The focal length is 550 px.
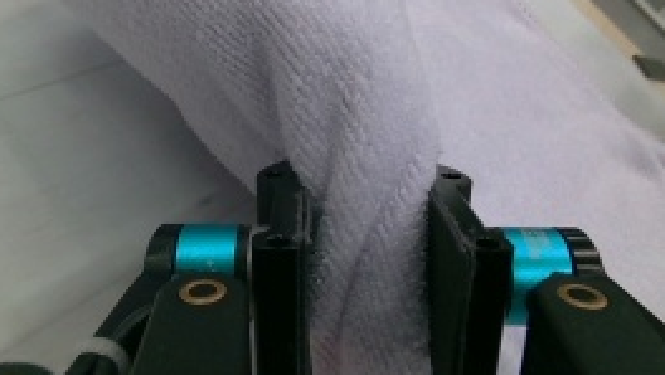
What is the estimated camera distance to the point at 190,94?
0.10 m

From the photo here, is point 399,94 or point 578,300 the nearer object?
point 578,300

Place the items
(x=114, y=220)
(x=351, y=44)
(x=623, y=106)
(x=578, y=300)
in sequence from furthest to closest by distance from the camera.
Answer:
(x=623, y=106) → (x=114, y=220) → (x=351, y=44) → (x=578, y=300)

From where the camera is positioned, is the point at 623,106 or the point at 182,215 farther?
the point at 623,106

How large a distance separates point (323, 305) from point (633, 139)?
0.21 m

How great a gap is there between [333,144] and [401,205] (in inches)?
0.58

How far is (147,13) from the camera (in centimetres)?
9.2

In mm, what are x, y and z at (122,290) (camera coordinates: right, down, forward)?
(-42, 20, 107)

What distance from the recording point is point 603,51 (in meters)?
0.33

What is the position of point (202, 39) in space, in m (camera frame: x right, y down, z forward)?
(-0.022, -0.025, 0.092)

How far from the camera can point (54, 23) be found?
0.13m

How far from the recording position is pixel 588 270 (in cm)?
8.0

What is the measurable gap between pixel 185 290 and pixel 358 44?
0.05m

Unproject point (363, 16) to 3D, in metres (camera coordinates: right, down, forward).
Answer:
(0.005, -0.029, 0.093)

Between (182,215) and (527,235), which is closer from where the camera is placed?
(527,235)

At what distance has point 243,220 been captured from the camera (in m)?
0.13

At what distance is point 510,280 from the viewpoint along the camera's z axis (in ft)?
0.24

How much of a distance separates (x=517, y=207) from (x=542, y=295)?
115 millimetres

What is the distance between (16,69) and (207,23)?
0.06 meters

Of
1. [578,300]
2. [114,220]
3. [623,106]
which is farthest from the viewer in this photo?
[623,106]

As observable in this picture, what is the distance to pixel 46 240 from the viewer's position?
0.10 metres

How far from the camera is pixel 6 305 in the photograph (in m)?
0.09

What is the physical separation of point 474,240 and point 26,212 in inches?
3.33
